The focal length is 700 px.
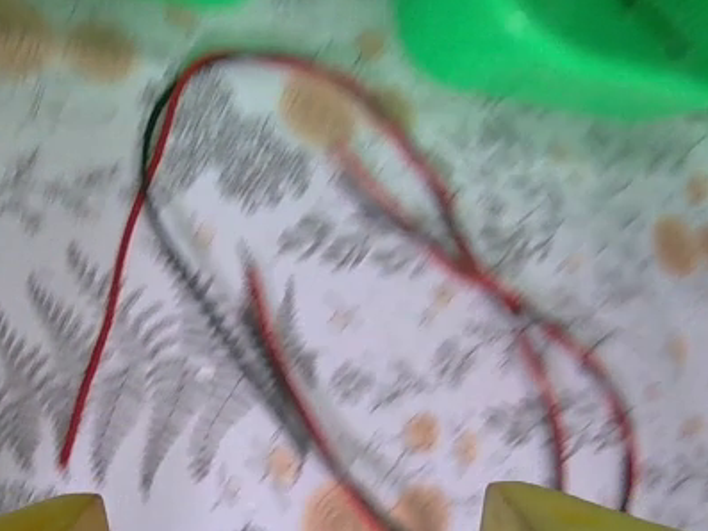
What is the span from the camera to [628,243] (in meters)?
0.440

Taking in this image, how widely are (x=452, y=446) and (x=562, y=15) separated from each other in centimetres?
28.1

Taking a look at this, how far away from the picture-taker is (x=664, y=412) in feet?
1.383

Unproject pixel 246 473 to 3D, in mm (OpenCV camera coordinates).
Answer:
(-44, 85, 280)

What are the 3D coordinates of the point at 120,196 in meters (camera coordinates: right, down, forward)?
(-0.096, -0.028, 0.277)

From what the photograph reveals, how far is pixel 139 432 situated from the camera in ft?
0.855

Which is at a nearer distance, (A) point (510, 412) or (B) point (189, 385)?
(B) point (189, 385)

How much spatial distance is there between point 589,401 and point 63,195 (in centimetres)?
29.2

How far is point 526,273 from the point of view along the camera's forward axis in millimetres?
388

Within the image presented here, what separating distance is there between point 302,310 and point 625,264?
0.223m

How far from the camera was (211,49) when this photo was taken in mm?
314

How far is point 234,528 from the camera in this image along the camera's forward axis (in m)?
0.272

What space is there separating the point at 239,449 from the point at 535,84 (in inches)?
8.66

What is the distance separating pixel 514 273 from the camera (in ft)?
1.257

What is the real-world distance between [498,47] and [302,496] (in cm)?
20.8

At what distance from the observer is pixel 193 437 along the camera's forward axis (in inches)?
10.69

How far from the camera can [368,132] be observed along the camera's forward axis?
1.155 feet

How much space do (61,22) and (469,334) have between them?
0.239 metres

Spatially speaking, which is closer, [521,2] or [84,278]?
[84,278]

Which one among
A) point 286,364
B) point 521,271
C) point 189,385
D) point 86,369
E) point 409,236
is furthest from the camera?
point 521,271

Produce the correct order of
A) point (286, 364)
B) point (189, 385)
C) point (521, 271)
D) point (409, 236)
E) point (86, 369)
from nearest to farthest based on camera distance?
point (86, 369), point (189, 385), point (286, 364), point (409, 236), point (521, 271)

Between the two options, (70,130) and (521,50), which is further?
(521,50)

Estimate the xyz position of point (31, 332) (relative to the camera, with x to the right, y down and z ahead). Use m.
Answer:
(-0.120, 0.025, 0.247)
